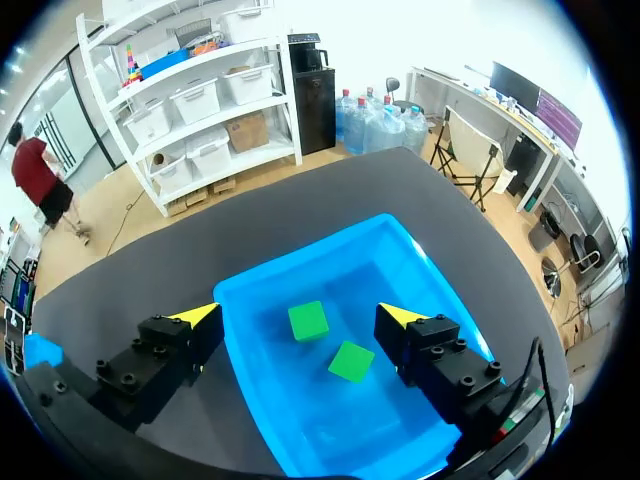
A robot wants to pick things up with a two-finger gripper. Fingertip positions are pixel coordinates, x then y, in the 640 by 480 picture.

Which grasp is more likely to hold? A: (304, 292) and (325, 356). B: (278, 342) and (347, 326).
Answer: B

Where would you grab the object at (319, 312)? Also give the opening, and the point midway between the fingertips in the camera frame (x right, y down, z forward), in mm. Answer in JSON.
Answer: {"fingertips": [[283, 331], [336, 317]], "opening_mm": 52, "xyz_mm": [3, 87, 187]}

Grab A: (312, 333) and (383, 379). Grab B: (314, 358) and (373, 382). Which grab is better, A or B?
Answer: B

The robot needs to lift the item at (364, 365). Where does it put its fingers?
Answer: [[324, 350], [373, 372]]

